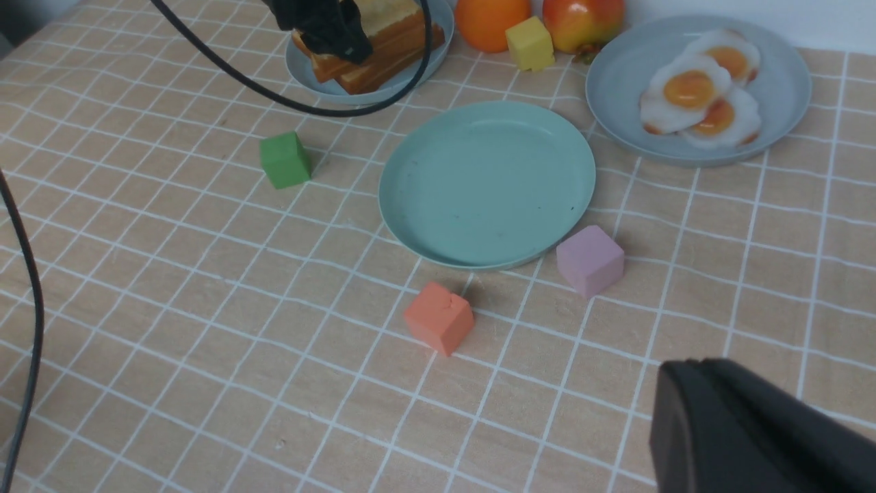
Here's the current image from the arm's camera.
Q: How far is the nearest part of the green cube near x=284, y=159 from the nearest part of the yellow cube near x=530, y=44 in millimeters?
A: approx. 220 mm
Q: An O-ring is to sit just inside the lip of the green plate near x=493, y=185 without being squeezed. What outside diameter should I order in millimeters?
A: approx. 168 mm
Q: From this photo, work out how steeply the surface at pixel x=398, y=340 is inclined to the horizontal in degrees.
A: approx. 0°
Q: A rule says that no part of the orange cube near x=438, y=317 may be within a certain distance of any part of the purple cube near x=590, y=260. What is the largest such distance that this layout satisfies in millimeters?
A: approx. 73 mm
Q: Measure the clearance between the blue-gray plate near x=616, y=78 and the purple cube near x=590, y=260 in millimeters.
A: approx. 94 mm
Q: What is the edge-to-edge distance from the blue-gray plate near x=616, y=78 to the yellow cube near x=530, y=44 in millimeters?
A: approx. 42 mm
